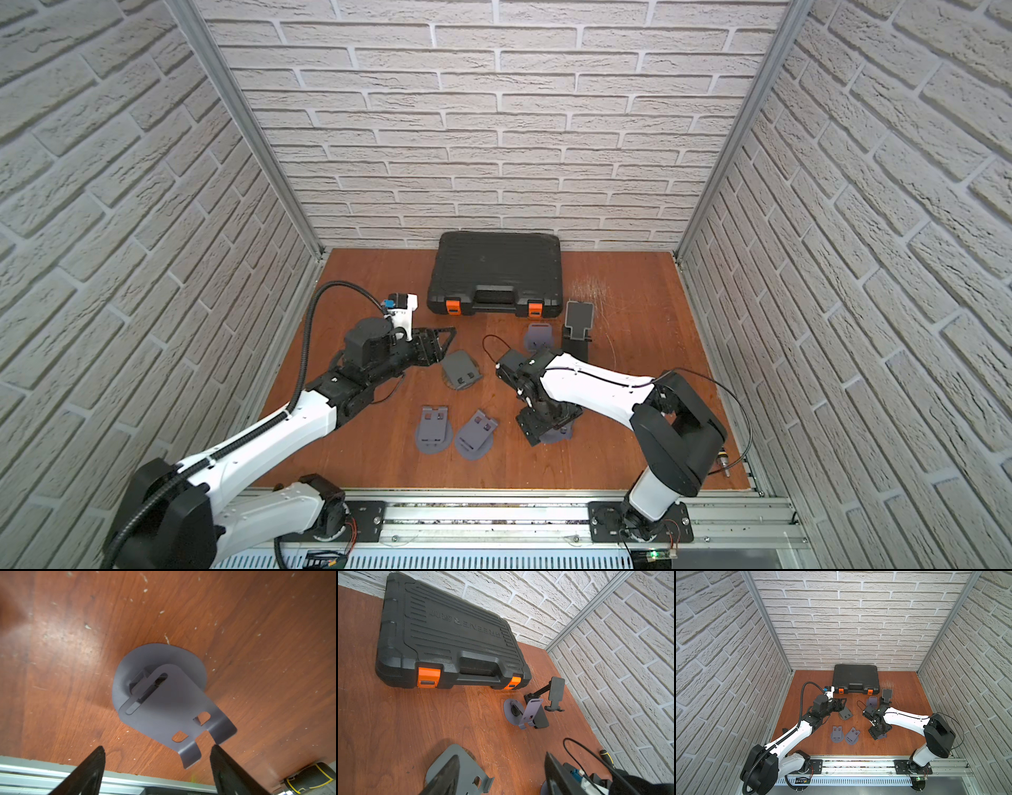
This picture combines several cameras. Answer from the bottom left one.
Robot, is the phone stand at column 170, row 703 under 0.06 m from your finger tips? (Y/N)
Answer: Y
